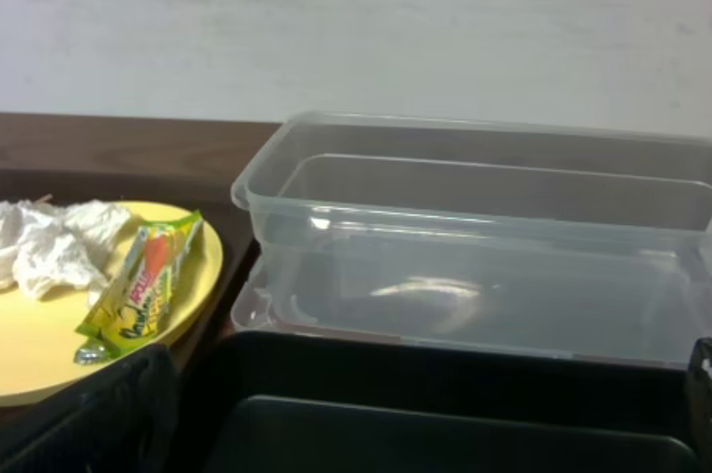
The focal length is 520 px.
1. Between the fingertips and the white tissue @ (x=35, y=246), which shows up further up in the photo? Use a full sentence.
In the photo, the white tissue @ (x=35, y=246) appears further up.
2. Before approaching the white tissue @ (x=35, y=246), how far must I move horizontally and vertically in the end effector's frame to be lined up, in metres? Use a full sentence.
It's 0.248 m to the left and 0.092 m down in the gripper's frame.
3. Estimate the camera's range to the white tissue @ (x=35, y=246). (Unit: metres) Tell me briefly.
It's about 0.327 m away.
